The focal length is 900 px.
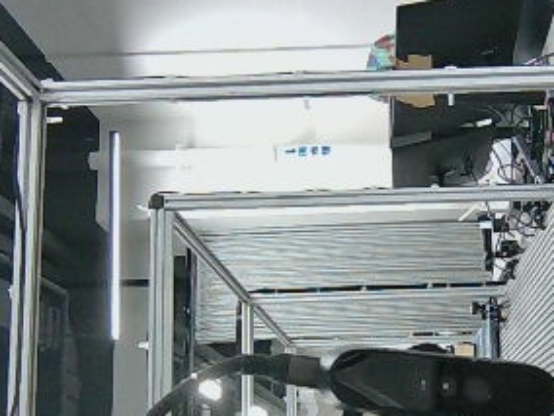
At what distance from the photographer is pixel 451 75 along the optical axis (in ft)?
4.658

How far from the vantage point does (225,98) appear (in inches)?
58.80

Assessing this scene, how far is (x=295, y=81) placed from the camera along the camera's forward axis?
4.807 feet

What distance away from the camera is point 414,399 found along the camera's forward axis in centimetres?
29.9

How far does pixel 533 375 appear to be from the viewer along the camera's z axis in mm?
310

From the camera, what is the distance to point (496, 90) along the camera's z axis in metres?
1.424

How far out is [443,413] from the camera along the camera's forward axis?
0.301m

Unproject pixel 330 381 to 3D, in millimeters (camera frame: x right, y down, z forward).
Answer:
(18, 59, 305)

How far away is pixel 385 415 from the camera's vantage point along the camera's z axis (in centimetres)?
30.7

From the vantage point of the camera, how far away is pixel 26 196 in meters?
1.430
